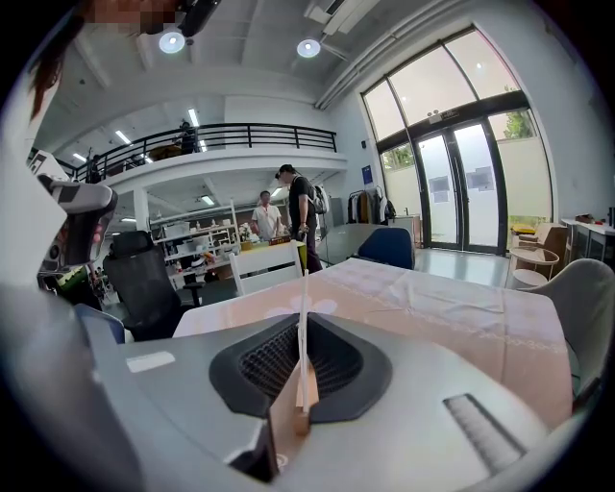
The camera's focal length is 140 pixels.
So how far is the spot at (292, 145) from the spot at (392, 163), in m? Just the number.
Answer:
2.646
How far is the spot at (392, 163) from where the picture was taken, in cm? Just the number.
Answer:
304.2
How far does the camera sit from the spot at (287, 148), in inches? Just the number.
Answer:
124.0
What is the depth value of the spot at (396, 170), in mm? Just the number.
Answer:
3014
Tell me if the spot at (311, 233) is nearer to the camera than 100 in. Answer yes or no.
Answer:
yes
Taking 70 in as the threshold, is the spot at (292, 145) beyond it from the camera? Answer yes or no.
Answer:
yes
